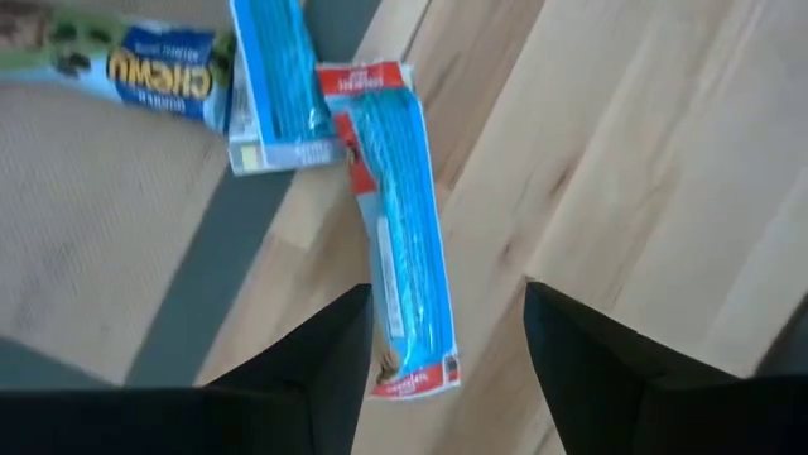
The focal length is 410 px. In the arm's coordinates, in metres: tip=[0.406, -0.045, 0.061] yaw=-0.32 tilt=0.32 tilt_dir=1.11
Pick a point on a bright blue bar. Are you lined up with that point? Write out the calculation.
Bright blue bar: pixel (403, 273)
Spot straight below the gripper: (431, 272)
Offset right in the image ≈ -0.012 m
Offset up in the image ≈ 0.000 m
Image right, in the arm's axes = (cos(yaw), sin(yaw)) = (cos(-0.32), sin(-0.32)) = (0.949, -0.315)
Image up, in the arm's axes = (-sin(yaw), cos(yaw)) = (0.315, 0.949)
Move = offset right · image right + offset up · image up = -0.012 · (0.949, -0.315) + 0.000 · (0.315, 0.949) = (-0.011, 0.004) m
New position = tip + move = (0.406, -0.045) + (-0.011, 0.004) = (0.395, -0.041) m
Distance to move = √((-0.011)² + 0.004²) = 0.012 m
Lined up (within 0.02 m)? 0.012 < 0.02, so yes
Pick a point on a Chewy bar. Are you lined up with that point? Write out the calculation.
Chewy bar: pixel (120, 70)
Spot straight below the gripper: (431, 272)
Offset right in the image ≈ -0.114 m
Offset up in the image ≈ 0.074 m
Image right, in the arm's axes = (cos(yaw), sin(yaw)) = (cos(-0.32), sin(-0.32)) = (0.949, -0.315)
Image up, in the arm's axes = (-sin(yaw), cos(yaw)) = (0.315, 0.949)
Move = offset right · image right + offset up · image up = -0.114 · (0.949, -0.315) + 0.074 · (0.315, 0.949) = (-0.085, 0.106) m
New position = tip + move = (0.406, -0.045) + (-0.085, 0.106) = (0.321, 0.061) m
Distance to move = √((-0.085)² + 0.106²) = 0.136 m
Lined up (within 0.02 m)? 0.136 ≥ 0.02, so no
